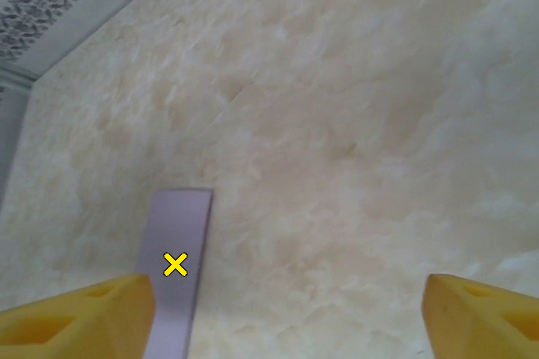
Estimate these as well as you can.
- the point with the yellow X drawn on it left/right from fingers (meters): left 0.10
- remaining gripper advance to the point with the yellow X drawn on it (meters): 0.18
